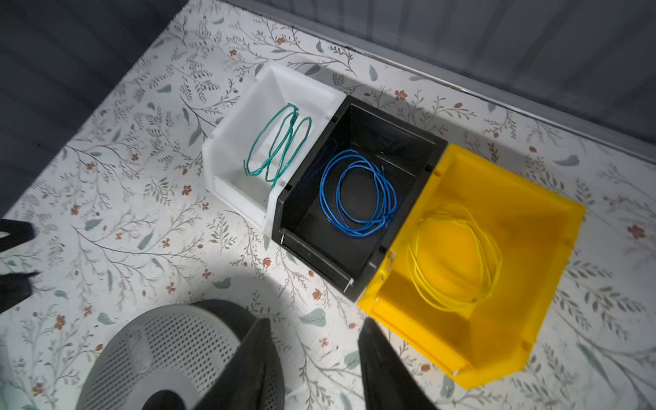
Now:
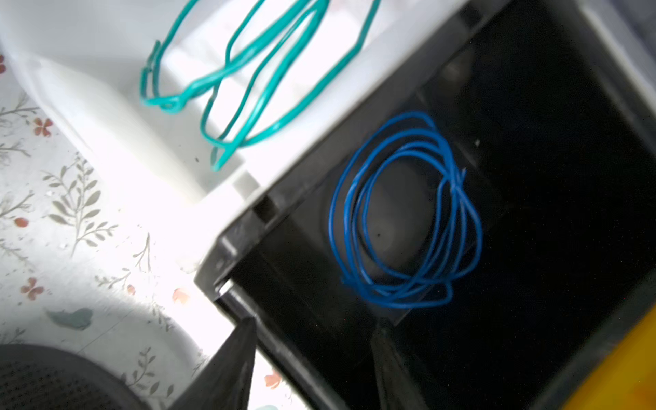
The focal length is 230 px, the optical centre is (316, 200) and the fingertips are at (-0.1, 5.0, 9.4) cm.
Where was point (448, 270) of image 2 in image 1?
[387, 212]
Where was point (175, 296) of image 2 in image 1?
[264, 262]
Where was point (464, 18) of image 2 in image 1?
[333, 120]
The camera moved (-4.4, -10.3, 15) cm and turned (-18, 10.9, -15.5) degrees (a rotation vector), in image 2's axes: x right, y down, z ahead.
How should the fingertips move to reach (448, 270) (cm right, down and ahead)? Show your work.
Same point in image 1: (387, 212)
Lens distortion: small
Without the rotation = (387, 212) rotated by (18, -10.9, 15.5) degrees = (347, 153)
Disparity in y = 153 - 270 = -117 px
Pixels from centre = 153 - 200 = -47 px
Depth = (focal length * move down - pixels from centre * move ahead) / disparity = (230 * (-10.3) - (-47) * 15) / (-117) = (-2369 - (-705)) / (-117) = -1664 / (-117) = 14.2 cm
Right of the camera ~ 8.2 cm
Down from the camera ~ 4.1 cm
From the fingertips = (right, down, depth) - fingertips = (8.2, 4.1, 14.2) - (-0.1, 5.0, 9.4) = (8.3, -0.9, 4.8) cm
Would closing now pinch that exact spot? no
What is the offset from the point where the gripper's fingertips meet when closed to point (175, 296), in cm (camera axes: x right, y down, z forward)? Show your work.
Same point in image 1: (264, 262)
Lens distortion: small
Without the rotation = (264, 262) rotated by (18, -10.9, 15.5) degrees = (212, 168)
Disparity in y = 168 - 296 = -128 px
Pixels from centre = 168 - 200 = -32 px
Depth = (focal length * move down - pixels from centre * move ahead) / disparity = (230 * (-10.3) - (-32) * 15) / (-128) = (-2369 - (-480)) / (-128) = -1889 / (-128) = 14.8 cm
Right of the camera ~ -9.1 cm
Down from the camera ~ 5.8 cm
From the fingertips = (right, down, depth) - fingertips = (-9.1, 5.8, 14.8) - (-0.1, 5.0, 9.4) = (-9.0, 0.8, 5.4) cm
Would closing now pinch that exact spot? no
